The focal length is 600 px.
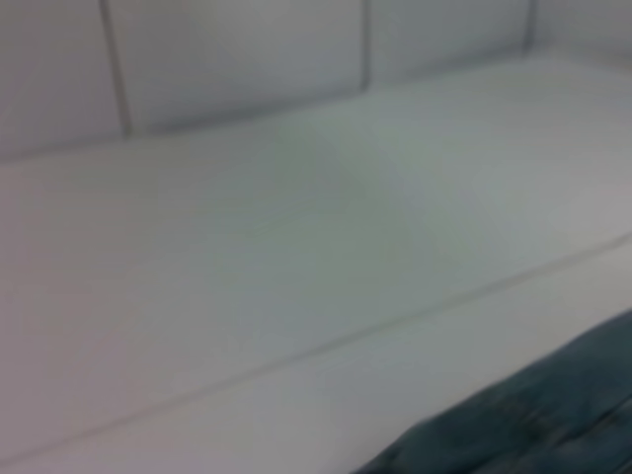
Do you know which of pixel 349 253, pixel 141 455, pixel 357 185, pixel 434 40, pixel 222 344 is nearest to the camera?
pixel 141 455

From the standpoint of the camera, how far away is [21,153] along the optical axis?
2.716 ft

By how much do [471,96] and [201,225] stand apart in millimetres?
581

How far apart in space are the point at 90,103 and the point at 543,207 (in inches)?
23.80

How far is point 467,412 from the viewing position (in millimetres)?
351

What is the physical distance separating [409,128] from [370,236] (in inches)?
13.74

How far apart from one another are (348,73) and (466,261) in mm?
547

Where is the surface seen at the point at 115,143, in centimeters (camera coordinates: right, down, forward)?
(-28.3, -14.0, 88.1)

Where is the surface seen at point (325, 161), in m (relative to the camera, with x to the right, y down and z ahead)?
(0.021, -0.102, 0.782)

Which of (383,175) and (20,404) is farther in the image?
(383,175)

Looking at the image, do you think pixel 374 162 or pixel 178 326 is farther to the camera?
pixel 374 162

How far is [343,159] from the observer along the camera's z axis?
2.575 ft

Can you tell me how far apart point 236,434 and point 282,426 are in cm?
2.8

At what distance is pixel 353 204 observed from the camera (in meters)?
0.653

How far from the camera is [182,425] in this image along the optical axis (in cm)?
37.2

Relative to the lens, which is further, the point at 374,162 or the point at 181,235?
the point at 374,162

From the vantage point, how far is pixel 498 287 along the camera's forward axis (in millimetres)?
486

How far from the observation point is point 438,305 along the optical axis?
0.470m

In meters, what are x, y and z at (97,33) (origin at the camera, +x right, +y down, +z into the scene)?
(-0.278, -0.272, 0.797)

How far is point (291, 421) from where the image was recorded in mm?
368

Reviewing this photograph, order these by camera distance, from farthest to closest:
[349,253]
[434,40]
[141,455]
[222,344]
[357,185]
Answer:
[434,40], [357,185], [349,253], [222,344], [141,455]

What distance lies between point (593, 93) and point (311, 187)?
0.549 m

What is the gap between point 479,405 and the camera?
1.170 ft
